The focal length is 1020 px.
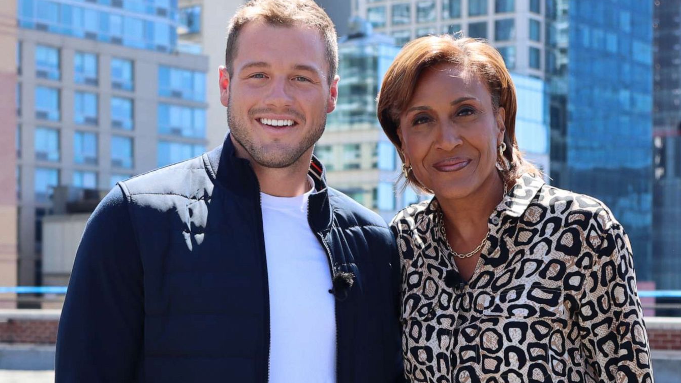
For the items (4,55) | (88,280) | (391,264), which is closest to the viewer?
(88,280)

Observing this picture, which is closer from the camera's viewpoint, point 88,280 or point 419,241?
point 88,280

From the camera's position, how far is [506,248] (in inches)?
122

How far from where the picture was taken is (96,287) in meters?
2.83

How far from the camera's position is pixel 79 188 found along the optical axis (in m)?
68.3

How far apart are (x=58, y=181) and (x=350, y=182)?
1947 cm

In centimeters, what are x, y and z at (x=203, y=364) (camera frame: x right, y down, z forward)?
(-38, 48, 287)

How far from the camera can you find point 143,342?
2.91 m

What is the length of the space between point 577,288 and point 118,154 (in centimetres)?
7034

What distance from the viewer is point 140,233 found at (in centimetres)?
287

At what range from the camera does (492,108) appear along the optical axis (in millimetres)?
3177

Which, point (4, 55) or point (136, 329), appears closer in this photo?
point (136, 329)

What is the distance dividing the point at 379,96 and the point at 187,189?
0.74m

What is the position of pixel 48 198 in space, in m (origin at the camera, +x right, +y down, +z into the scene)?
(-19.20, 0.48, 67.79)

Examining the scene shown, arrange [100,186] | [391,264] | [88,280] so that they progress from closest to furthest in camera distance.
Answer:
1. [88,280]
2. [391,264]
3. [100,186]

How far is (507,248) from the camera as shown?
10.1 ft

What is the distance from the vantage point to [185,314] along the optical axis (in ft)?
9.43

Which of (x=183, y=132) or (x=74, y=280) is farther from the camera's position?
(x=183, y=132)

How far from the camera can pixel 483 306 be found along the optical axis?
304cm

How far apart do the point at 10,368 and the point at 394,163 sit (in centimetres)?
5223

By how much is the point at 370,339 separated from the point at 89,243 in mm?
903

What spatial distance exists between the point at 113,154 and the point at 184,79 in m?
8.08

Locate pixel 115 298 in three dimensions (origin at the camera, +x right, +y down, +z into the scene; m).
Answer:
(-0.62, 0.30, 2.84)
